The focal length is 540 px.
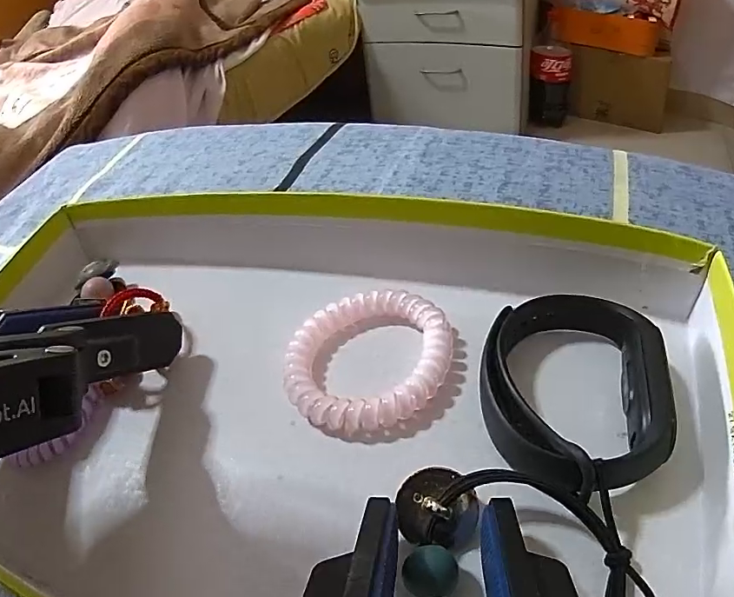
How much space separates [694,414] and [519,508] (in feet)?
0.20

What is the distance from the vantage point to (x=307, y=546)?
0.12 meters

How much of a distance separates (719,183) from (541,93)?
1179 mm

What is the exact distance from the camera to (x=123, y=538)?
13.3cm

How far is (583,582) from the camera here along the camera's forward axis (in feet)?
0.35

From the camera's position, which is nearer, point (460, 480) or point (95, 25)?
point (460, 480)

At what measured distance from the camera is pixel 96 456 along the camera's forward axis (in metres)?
0.15

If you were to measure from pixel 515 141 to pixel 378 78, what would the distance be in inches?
43.39

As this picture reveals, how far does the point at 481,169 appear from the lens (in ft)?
0.78

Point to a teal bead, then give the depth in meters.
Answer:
(430, 572), 0.105 meters

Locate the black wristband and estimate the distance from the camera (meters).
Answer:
(578, 389), 0.146 meters

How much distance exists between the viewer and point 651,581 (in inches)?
4.03

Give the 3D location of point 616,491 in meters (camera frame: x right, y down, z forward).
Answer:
(0.065, 0.049, 0.122)

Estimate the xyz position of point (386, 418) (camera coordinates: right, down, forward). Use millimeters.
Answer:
(5, 33, 143)

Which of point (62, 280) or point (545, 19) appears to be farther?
point (545, 19)

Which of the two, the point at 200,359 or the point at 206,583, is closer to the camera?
the point at 206,583

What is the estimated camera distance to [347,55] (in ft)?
3.86

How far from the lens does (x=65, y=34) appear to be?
136.8 cm

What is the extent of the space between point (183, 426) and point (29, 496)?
0.07 m
